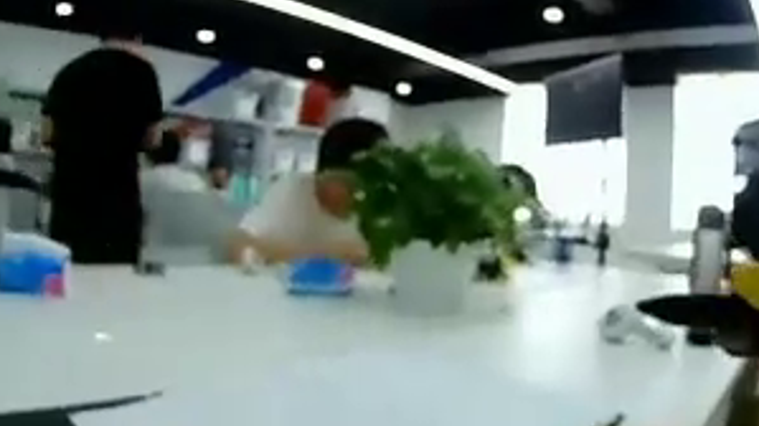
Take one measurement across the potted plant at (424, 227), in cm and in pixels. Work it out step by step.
Real size: about 26.2 cm
Edges: (361, 235), (512, 218)
Size in pixels = sqrt((512 - 361)^2 + (235 - 218)^2) = 152 px
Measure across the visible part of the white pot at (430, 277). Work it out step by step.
Real size: about 13.8 cm
Edges: (394, 278), (470, 278)
Size in pixels = 470 - 394 = 76 px
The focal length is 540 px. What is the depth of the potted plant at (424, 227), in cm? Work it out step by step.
Depth = focal length * real size / size in pixels = 540 * 26.2 / 152 = 93.1 cm
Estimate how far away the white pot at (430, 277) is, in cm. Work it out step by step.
Depth = focal length * real size / size in pixels = 540 * 13.8 / 76 = 98.1 cm
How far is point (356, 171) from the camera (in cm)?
96.4
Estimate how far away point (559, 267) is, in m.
1.84
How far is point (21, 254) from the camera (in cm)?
73.2
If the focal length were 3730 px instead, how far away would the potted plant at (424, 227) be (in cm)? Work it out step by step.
Depth = focal length * real size / size in pixels = 3730 * 26.2 / 152 = 642.9 cm
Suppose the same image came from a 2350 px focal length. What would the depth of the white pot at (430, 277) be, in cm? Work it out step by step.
Depth = focal length * real size / size in pixels = 2350 * 13.8 / 76 = 426.7 cm
